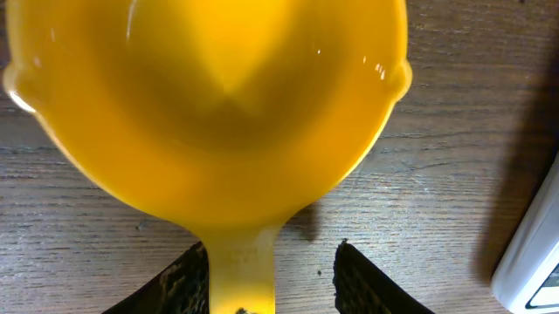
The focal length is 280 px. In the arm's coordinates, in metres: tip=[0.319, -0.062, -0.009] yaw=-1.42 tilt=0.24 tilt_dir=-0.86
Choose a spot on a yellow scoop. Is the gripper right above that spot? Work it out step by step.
Yellow scoop: pixel (212, 101)
Going straight down, the gripper lands at: (273, 244)
Gap right in the picture ≈ -0.018 m
Gap up in the picture ≈ 0.052 m
Picture right, in the arm's axes = (cos(yaw), sin(yaw)) = (cos(-1.42), sin(-1.42)) = (0.150, -0.989)
Picture up, in the arm's axes = (-sin(yaw), cos(yaw)) = (0.989, 0.150)
Move = gap right · picture right + gap up · picture up = -0.018 · (0.150, -0.989) + 0.052 · (0.989, 0.150) = (0.049, 0.026) m
Target = tip + move = (0.319, -0.062) + (0.049, 0.026) = (0.368, -0.036) m
Length of the move = √(0.049² + 0.026²) = 0.055 m
Lined up (within 0.02 m)? 0.055 ≥ 0.02, so no
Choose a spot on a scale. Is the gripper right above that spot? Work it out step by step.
Scale: pixel (525, 284)
Going straight down, the gripper lands at: (273, 244)
Gap right in the picture ≈ 0.104 m
Gap up in the picture ≈ -0.023 m
Picture right, in the arm's axes = (cos(yaw), sin(yaw)) = (cos(-1.42), sin(-1.42)) = (0.150, -0.989)
Picture up, in the arm's axes = (-sin(yaw), cos(yaw)) = (0.989, 0.150)
Move = gap right · picture right + gap up · picture up = 0.104 · (0.150, -0.989) + (-0.023) · (0.989, 0.150) = (-0.007, -0.106) m
Target = tip + move = (0.319, -0.062) + (-0.007, -0.106) = (0.312, -0.168) m
Length of the move = √((-0.007)² + (-0.106)²) = 0.106 m
Lined up (within 0.02 m)? 0.106 ≥ 0.02, so no
